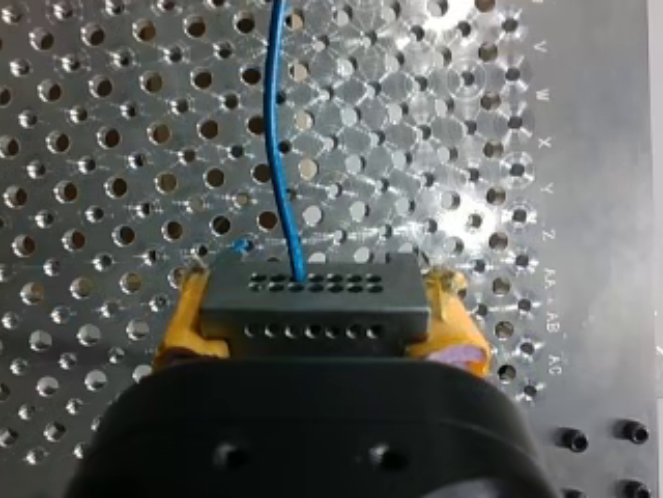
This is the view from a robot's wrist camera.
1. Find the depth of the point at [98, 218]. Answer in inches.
Approximately 10.1 in.
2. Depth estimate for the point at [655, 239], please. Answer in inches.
Looks like 11.3 in.
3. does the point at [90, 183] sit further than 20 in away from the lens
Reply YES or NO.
NO
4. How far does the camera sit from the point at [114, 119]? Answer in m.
It's 0.251 m away.
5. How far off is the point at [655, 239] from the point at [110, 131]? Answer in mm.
roughly 243 mm
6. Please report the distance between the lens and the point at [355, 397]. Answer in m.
0.082 m.
